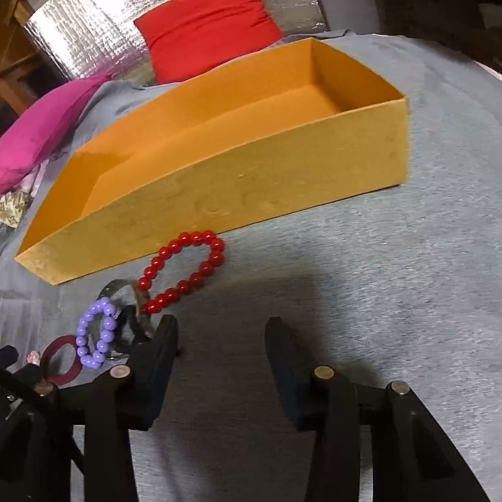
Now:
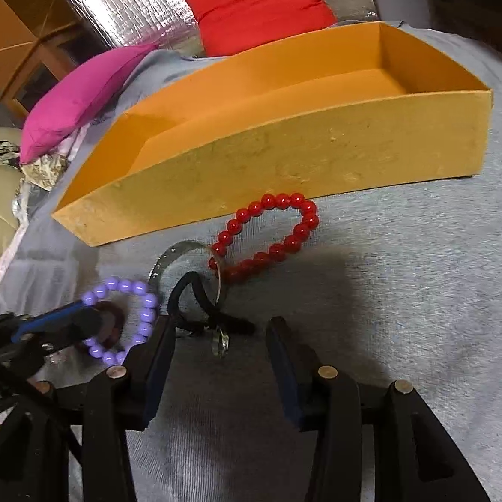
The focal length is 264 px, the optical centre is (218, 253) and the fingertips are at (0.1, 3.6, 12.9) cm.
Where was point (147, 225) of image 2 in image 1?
[98, 263]
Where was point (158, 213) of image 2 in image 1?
[104, 253]
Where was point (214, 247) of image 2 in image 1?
[140, 282]
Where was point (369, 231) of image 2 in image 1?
[286, 256]
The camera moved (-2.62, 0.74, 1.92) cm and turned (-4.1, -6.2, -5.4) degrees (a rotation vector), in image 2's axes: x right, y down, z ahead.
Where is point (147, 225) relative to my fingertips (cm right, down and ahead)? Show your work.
Same point in image 1: (98, 263)
Lens distortion: too large to triangulate
Estimated depth ≈ 21.2 cm
Right of the camera ≈ -5.9 cm
Down from the camera ≈ -2.3 cm
From the fingertips = (right, down, depth) − fingertips = (-5.9, -2.3, 21.2) − (0.1, 3.6, 12.9) = (-6.0, -5.9, 8.3) cm
Between the fingers? no
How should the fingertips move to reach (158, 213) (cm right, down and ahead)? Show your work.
Same point in image 1: (104, 253)
Lens distortion: too large to triangulate
Estimated depth ≈ 19.4 cm
Right of the camera ≈ -4.5 cm
Down from the camera ≈ -3.1 cm
From the fingertips = (right, down, depth) − fingertips = (-4.5, -3.1, 19.4) − (0.1, 3.6, 12.9) = (-4.6, -6.7, 6.5) cm
Between the fingers? no
